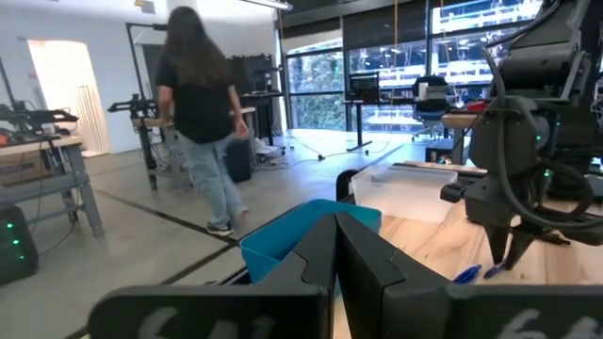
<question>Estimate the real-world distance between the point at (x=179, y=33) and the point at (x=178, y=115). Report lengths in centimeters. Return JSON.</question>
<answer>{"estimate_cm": 44}</answer>
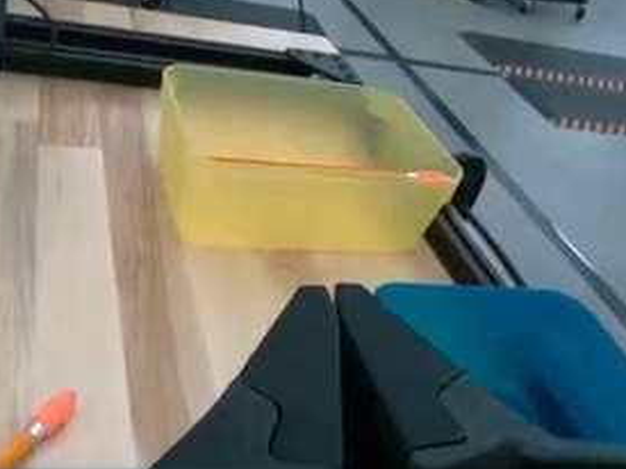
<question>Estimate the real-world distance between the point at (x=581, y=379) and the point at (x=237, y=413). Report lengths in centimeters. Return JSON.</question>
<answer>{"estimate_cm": 36}</answer>
